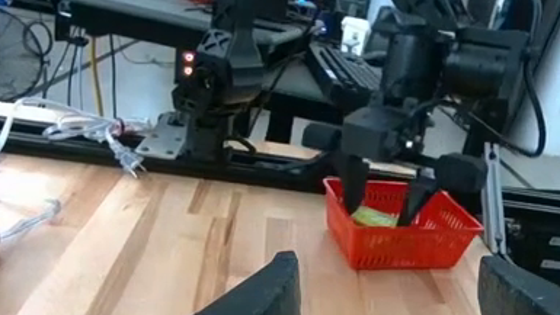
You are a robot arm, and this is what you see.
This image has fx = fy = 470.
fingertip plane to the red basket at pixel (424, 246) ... 34.8 centimetres
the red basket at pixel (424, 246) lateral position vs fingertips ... right: 6.7 centimetres
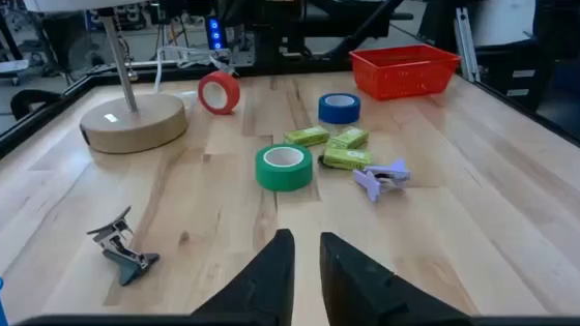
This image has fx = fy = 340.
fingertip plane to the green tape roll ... 30.5 centimetres
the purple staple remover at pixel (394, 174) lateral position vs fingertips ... right: 12.3 centimetres
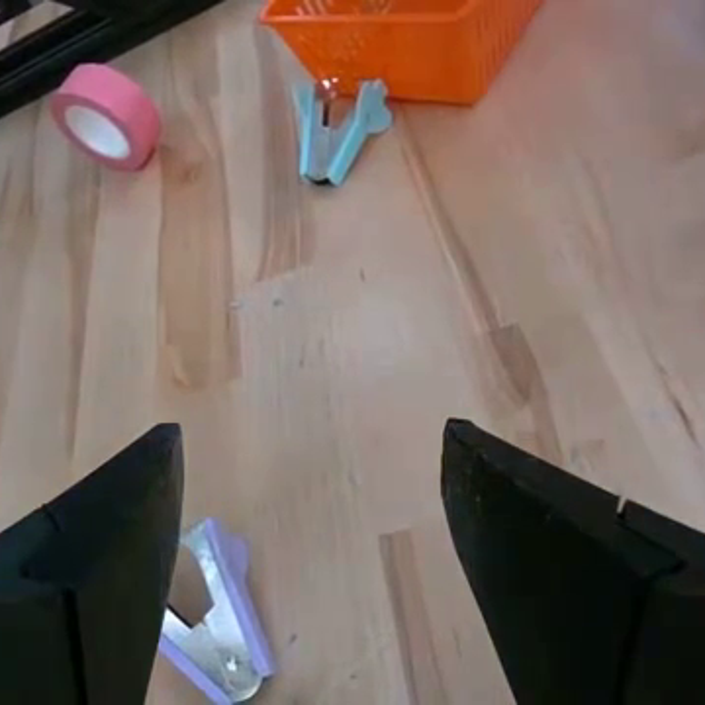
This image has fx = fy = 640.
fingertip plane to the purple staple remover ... 5.9 centimetres
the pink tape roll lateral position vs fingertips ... left: 10.2 centimetres
